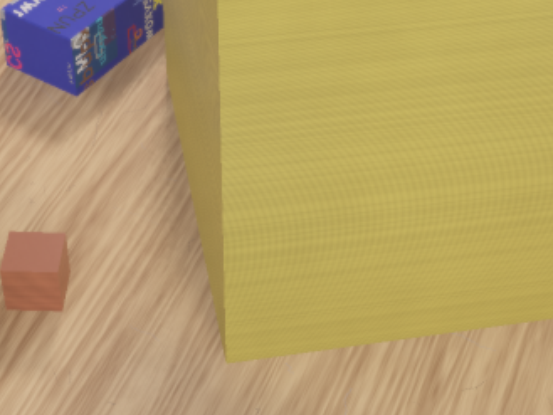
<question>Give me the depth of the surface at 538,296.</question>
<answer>Roughly 66.7 centimetres</answer>
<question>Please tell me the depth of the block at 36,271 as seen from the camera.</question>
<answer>Roughly 66.6 centimetres</answer>
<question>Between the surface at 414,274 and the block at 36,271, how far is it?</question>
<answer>Roughly 16.0 centimetres</answer>
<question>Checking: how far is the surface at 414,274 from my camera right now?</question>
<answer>Roughly 64.3 centimetres</answer>
